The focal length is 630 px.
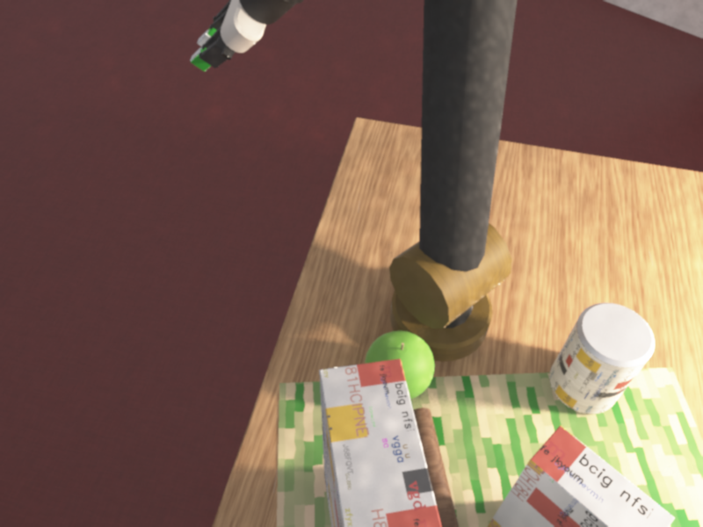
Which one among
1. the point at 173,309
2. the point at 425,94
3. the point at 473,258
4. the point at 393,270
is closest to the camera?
the point at 425,94

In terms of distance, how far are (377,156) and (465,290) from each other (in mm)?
358

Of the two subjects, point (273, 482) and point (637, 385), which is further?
point (637, 385)

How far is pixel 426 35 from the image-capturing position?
472 millimetres

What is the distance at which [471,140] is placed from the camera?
1.679 ft

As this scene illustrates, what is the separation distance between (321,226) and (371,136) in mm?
197

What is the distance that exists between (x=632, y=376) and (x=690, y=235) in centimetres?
32.4

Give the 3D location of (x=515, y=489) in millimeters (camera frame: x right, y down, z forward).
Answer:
(132, 183, 507)

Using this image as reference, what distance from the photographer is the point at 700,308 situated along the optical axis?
2.510 ft

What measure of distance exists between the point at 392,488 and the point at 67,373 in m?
1.557

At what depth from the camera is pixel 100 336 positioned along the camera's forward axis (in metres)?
1.801

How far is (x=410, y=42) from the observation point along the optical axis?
2762 mm

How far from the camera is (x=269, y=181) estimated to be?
86.89 inches

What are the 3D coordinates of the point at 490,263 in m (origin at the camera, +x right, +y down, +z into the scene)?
(0.143, 0.000, 0.643)

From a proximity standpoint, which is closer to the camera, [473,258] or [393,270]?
[473,258]

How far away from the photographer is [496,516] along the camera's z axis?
0.565 meters

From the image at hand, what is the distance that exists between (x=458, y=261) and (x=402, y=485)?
0.264 metres

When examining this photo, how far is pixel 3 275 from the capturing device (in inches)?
76.04

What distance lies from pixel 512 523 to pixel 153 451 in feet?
4.114

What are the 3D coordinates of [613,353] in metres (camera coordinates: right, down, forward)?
(0.249, 0.085, 0.595)

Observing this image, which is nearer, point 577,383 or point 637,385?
point 577,383

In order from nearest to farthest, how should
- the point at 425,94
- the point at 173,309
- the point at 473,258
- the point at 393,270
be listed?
the point at 425,94, the point at 473,258, the point at 393,270, the point at 173,309

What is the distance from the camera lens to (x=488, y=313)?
71.3 cm
